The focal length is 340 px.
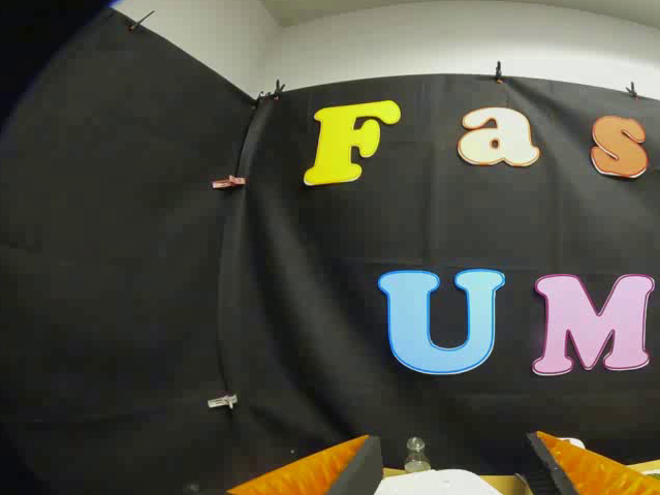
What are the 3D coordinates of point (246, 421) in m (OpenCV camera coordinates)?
(-0.314, 0.585, 0.901)

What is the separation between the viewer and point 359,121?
98.5cm

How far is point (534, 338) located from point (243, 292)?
84.3 cm

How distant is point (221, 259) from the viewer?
1.016 meters

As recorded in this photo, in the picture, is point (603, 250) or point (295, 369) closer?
point (603, 250)

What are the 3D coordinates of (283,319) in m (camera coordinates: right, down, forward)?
(-0.141, 0.226, 0.931)

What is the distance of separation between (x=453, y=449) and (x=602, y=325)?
567 mm

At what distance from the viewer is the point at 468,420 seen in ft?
2.274

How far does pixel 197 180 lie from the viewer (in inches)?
37.45

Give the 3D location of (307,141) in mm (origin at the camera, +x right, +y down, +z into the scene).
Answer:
(-95, -386, 1032)

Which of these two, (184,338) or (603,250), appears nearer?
(603,250)

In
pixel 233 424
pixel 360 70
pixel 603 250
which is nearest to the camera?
pixel 603 250

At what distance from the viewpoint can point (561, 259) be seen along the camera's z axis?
68.6cm

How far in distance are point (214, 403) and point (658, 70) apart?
210.9 centimetres

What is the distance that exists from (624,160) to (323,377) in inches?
44.53

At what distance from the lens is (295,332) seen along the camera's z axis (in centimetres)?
90.6

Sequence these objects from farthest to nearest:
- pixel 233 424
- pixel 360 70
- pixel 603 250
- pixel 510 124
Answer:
1. pixel 360 70
2. pixel 233 424
3. pixel 510 124
4. pixel 603 250

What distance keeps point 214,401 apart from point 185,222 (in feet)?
1.883

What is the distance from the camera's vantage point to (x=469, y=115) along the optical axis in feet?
2.803

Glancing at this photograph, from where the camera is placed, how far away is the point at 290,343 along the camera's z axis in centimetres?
91.0

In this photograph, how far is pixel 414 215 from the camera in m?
0.854

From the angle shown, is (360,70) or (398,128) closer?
(398,128)

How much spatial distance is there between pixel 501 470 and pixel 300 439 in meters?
0.611
